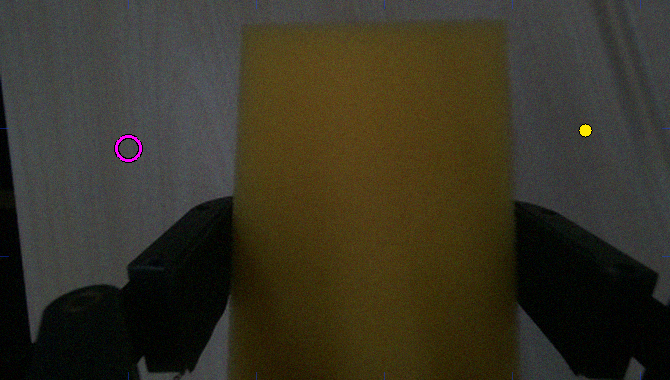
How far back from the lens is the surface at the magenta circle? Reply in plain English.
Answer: Along the camera's viewing axis, the surface at the magenta circle is 13 cm out.
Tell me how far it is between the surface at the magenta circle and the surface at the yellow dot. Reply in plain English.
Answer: The surface at the yellow dot lies at a distance from the surface at the magenta circle of about 16 cm.
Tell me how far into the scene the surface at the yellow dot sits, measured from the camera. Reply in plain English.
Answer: By my estimate, the surface at the yellow dot is 12 cm from the camera.
